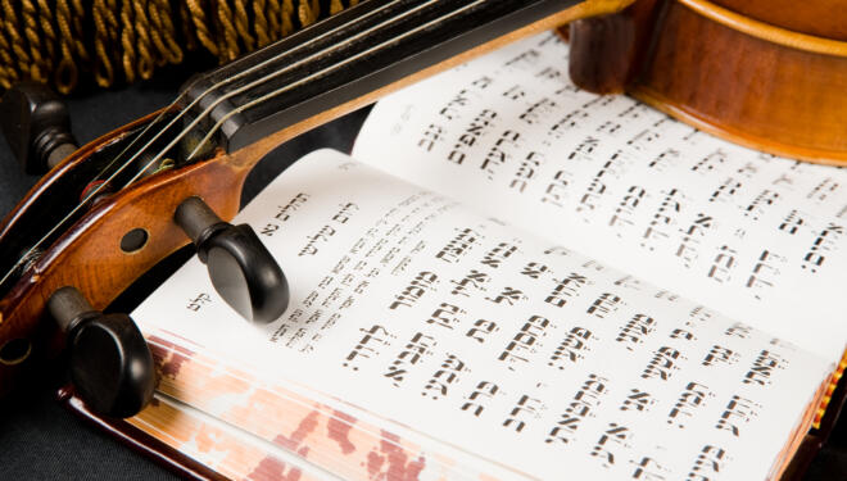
Let's figure out how wide the black tuning peg @ (x=104, y=355) is. Report lengths in mm.
Answer:
19 millimeters
Can you tell how far the black tuning peg @ (x=104, y=355) is from the camera? Report lengths in mm.
Answer:
321 millimeters
